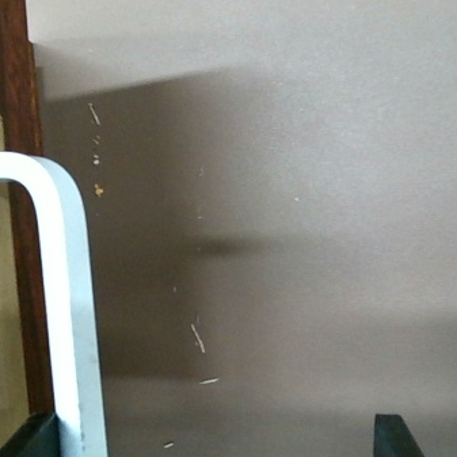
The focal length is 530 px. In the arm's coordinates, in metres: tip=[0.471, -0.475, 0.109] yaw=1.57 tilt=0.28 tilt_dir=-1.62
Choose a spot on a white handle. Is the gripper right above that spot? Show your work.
White handle: at (52, 187)
Where the gripper would land: (296, 329)
Gap right in the image ≈ -0.034 m
Gap up in the image ≈ 0.075 m
Image right, in the arm's axes = (cos(yaw), sin(yaw)) = (cos(1.57), sin(1.57)) = (0.001, 1.000)
Image up, in the arm's axes = (-sin(yaw), cos(yaw)) = (-1.000, 0.001)
Move = gap right × image right + gap up × image up = -0.034 × (0.001, 1.000) + 0.075 × (-1.000, 0.001) = (-0.075, -0.034) m
Target = tip + move = (0.471, -0.475) + (-0.075, -0.034) = (0.396, -0.509) m
Distance to move = √((-0.075)² + (-0.034)²) = 0.082 m
Lined up (within 0.02 m)? 0.082 ≥ 0.02, so no
